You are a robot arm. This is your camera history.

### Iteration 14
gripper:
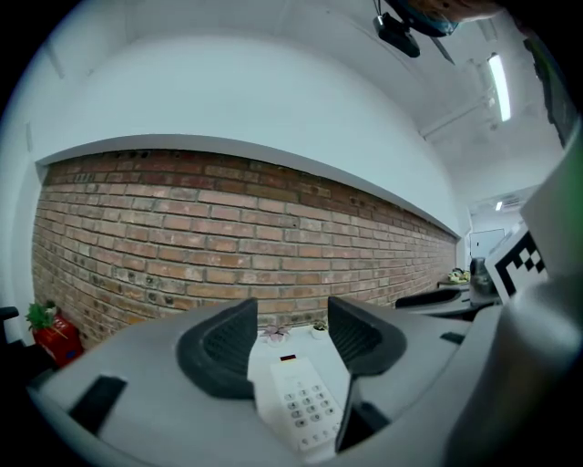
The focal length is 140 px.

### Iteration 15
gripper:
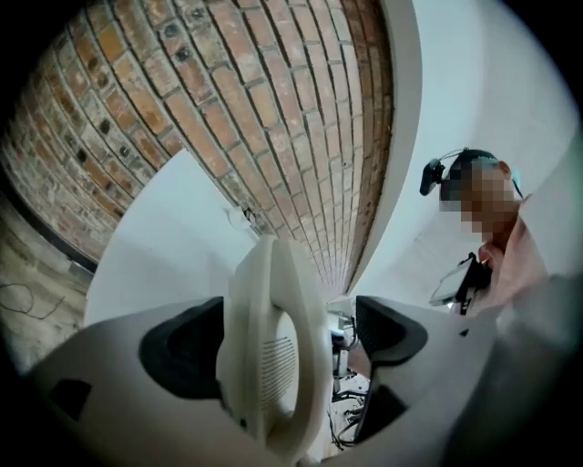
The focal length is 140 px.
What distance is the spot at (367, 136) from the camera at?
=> 42.2 cm
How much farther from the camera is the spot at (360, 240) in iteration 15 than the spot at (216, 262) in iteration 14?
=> 62.3 cm
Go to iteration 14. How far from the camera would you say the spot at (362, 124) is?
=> 65.9 cm
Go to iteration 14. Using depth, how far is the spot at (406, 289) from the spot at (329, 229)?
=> 83.8 cm
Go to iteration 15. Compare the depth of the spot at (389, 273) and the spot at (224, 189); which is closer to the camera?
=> the spot at (224, 189)
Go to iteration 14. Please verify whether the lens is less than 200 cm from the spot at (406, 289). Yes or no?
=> yes
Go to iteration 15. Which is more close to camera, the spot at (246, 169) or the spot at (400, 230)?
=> the spot at (246, 169)
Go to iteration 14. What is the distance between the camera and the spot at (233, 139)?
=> 38.9 cm
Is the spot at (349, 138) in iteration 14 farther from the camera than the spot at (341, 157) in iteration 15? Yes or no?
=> yes
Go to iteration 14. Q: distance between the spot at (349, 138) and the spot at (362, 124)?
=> 25.2 cm
